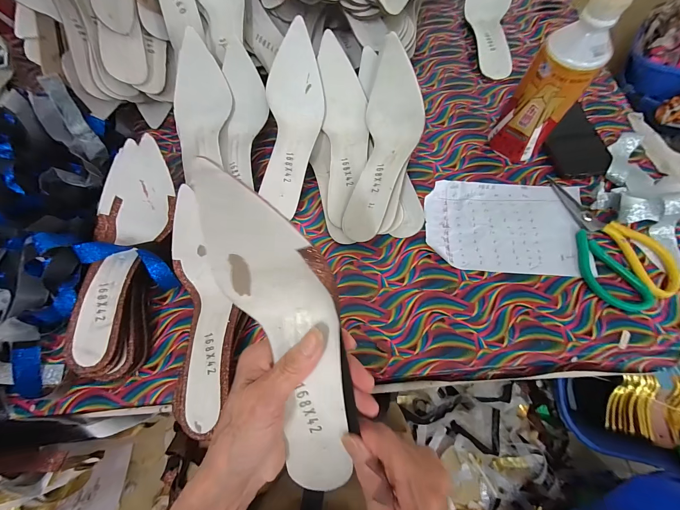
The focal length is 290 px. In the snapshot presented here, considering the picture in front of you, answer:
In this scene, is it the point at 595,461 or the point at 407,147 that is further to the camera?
the point at 595,461

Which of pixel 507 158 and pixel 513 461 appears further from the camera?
pixel 513 461

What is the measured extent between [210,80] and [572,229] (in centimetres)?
54.2

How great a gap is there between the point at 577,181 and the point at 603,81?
8.70 inches

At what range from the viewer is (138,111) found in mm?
484

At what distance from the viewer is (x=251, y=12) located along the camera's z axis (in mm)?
454

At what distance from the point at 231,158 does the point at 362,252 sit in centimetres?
23.1

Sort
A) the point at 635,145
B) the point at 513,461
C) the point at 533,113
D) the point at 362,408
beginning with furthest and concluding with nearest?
the point at 513,461 → the point at 635,145 → the point at 533,113 → the point at 362,408

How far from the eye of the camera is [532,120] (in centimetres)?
35.7

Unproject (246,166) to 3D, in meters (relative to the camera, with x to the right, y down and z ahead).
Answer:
(-0.129, -0.123, 0.402)

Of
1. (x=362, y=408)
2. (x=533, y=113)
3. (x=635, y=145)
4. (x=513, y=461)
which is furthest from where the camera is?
(x=513, y=461)

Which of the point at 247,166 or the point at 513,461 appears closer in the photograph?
the point at 247,166

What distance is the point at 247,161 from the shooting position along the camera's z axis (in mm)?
406

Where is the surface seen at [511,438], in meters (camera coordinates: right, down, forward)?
(0.516, 0.552, 0.871)

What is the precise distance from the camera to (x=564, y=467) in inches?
32.73

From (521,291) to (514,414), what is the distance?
0.76 metres

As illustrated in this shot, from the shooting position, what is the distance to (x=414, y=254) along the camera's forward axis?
374mm

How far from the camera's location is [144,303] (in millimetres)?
358

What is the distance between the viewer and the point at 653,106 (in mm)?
1187

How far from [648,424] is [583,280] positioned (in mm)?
790

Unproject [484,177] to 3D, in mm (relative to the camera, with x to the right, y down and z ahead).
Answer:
(208, -112, 415)

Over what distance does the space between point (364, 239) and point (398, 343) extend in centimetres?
13.0

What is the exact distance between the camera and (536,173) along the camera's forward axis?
41.6 cm
